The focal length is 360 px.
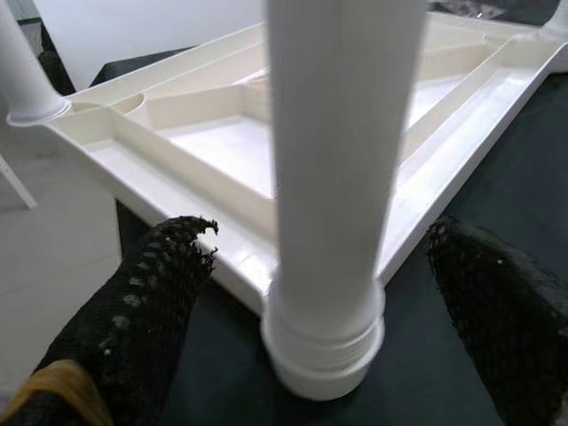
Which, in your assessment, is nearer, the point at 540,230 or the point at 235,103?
the point at 540,230

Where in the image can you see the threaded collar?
[323,342]

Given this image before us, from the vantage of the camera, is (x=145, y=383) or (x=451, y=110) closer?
(x=145, y=383)

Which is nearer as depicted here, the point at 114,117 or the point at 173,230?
the point at 173,230

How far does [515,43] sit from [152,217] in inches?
13.78

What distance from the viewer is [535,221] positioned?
197 millimetres

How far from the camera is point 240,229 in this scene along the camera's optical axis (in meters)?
0.184

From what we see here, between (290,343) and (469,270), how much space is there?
64 millimetres

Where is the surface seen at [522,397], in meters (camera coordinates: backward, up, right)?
(-0.065, -0.034, 0.043)

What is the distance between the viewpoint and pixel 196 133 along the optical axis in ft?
0.895

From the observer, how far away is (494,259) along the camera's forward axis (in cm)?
7.3

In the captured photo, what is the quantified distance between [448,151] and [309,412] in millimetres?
181

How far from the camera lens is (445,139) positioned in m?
0.242

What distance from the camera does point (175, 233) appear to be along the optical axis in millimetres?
86

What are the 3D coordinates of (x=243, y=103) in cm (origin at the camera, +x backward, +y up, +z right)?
(-28.8, 8.4, -3.3)

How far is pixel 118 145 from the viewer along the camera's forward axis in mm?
255

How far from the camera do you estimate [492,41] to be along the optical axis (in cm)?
34.4
